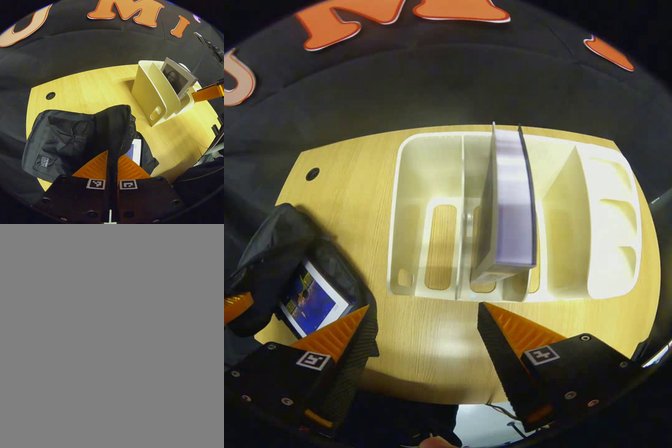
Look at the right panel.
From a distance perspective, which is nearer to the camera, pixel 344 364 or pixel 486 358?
pixel 344 364

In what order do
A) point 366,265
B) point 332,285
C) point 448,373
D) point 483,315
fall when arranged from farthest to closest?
point 366,265, point 332,285, point 448,373, point 483,315

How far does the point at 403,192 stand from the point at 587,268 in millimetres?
259

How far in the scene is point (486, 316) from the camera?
12.9 centimetres

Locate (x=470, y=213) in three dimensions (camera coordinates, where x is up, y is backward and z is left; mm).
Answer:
(22, -382, -44)

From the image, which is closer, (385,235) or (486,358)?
(486,358)

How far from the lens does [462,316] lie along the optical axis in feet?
1.010

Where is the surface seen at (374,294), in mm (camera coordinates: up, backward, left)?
(-155, -347, 139)

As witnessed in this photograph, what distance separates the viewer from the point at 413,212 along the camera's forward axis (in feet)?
1.019

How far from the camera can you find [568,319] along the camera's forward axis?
27.1 centimetres

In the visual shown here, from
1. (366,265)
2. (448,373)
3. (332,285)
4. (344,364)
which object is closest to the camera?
(344,364)

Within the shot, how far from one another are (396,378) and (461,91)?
2.207 feet

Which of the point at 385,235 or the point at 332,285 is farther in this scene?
the point at 385,235

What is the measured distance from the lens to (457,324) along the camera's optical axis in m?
0.303

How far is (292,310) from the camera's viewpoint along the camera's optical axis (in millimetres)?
292

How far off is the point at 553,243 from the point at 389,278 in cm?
27.5

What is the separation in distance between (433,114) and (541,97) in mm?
273

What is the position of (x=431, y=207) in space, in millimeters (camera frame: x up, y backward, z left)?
(36, -395, 33)

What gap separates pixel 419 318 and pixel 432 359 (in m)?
0.093

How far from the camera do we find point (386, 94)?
1.142 feet

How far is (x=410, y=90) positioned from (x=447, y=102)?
0.295 feet

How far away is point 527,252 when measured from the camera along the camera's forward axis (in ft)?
0.426

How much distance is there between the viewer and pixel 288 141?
0.466 metres
